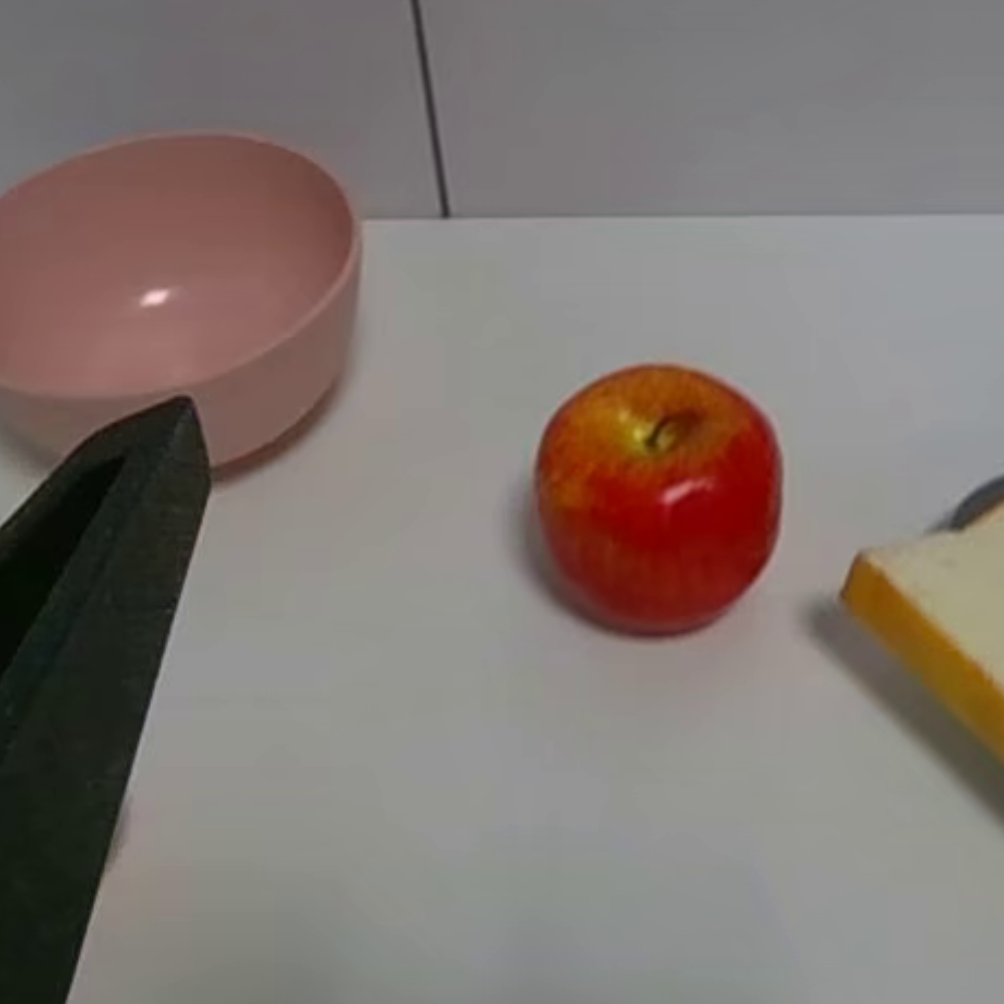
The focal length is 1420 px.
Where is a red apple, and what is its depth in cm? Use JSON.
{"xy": [663, 464], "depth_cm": 41.8}
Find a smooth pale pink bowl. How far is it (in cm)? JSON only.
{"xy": [149, 279], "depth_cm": 57.1}
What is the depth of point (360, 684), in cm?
45.4
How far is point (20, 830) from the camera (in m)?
0.082
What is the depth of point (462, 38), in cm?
55.1
